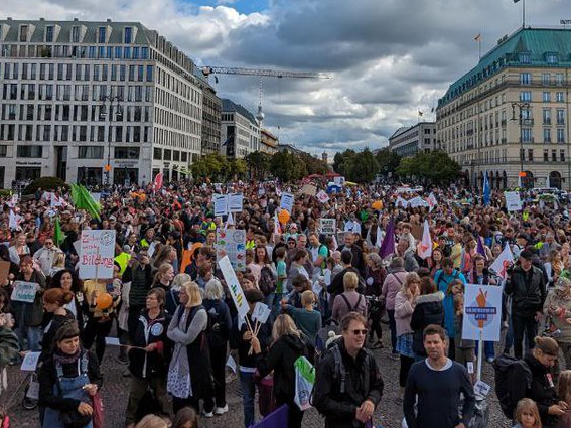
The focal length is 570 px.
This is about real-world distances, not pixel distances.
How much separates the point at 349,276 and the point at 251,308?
62.0 inches

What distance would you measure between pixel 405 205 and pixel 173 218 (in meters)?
12.6

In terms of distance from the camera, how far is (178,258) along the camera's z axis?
14.5 m

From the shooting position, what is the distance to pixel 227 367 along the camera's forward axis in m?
10.6

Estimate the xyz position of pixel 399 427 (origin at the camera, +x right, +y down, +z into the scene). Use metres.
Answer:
(1.56, 2.80, 7.98)

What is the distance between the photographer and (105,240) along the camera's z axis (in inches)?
451

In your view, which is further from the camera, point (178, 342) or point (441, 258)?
point (441, 258)

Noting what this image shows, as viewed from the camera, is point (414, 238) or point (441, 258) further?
point (414, 238)

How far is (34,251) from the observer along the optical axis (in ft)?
46.4

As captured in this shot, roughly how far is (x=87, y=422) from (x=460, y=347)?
7047mm

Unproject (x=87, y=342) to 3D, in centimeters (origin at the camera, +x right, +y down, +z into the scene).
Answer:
(-309, 197, 990)

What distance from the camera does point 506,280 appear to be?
1065 centimetres

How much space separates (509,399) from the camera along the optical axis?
17.5 ft

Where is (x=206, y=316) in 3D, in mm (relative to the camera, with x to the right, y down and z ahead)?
(-900, 1188, 7249)

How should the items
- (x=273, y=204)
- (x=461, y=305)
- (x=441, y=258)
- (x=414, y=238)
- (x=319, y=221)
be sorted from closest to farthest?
(x=461, y=305)
(x=441, y=258)
(x=414, y=238)
(x=319, y=221)
(x=273, y=204)

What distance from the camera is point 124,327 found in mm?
12027

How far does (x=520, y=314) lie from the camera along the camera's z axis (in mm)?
9351

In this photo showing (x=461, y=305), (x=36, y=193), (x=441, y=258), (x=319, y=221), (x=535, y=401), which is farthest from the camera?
(x=36, y=193)

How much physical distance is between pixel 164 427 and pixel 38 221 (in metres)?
20.7

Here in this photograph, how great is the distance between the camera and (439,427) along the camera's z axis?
5.23 meters

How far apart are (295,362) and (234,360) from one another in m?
3.52

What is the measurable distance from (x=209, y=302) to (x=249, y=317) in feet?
2.17

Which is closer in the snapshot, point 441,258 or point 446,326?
point 446,326
